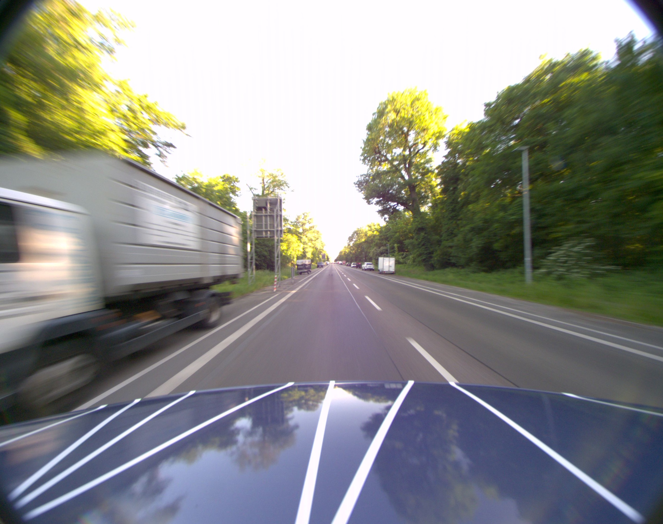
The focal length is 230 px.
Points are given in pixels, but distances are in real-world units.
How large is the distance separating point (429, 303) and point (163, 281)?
28.4ft

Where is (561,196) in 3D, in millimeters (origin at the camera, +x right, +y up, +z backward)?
(14072, 4149, -14299)

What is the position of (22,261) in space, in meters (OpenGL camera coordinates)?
(-3.10, 0.03, -2.33)

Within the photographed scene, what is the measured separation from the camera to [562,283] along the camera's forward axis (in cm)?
1315

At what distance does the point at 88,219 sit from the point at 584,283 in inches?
717

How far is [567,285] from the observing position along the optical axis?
40.4 ft

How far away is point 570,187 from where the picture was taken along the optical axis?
1344cm

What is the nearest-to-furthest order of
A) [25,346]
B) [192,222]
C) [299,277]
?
1. [25,346]
2. [192,222]
3. [299,277]

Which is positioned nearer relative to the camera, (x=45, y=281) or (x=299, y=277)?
(x=45, y=281)

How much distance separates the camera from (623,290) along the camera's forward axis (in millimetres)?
9661

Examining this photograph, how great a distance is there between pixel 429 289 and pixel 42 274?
1481 cm

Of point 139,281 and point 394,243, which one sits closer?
point 139,281

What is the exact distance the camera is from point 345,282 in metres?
18.6

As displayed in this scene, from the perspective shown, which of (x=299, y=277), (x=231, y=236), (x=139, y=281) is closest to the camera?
(x=139, y=281)

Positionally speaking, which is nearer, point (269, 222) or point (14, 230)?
point (14, 230)

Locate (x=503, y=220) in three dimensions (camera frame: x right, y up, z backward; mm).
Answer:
(11510, 2958, -15665)

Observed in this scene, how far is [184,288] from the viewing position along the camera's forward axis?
15.9 feet

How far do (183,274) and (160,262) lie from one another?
670mm

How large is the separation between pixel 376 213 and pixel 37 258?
108 ft

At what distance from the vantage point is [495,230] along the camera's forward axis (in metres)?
18.9

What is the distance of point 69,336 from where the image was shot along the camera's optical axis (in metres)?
2.62

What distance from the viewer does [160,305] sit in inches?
185

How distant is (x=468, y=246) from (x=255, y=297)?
822 inches
